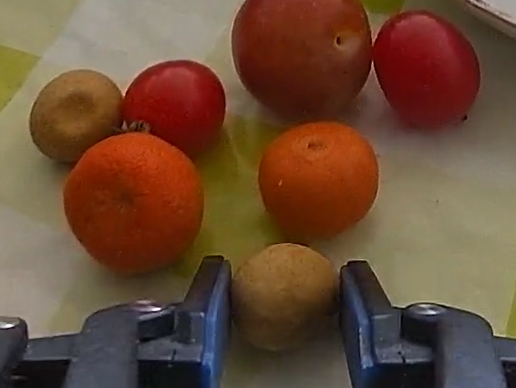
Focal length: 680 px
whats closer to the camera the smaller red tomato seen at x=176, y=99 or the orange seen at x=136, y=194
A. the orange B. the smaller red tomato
A
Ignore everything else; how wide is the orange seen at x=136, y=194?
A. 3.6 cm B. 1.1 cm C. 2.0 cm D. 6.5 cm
A
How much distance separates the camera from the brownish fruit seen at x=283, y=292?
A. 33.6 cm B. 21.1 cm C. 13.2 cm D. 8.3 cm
C
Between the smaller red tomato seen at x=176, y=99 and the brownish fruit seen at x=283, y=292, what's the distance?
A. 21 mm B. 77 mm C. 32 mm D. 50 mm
B
